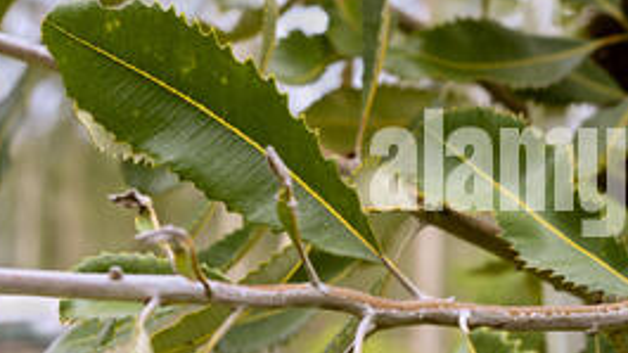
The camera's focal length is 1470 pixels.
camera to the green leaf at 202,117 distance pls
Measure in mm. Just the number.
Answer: 575
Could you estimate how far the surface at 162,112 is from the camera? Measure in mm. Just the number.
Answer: 571
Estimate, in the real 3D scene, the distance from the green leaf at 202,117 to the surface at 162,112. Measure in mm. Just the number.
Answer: 15
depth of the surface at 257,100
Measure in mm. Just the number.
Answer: 573
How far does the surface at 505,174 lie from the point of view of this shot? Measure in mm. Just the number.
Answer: 635
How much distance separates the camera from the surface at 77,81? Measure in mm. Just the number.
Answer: 563
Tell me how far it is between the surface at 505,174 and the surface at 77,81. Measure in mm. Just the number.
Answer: 183
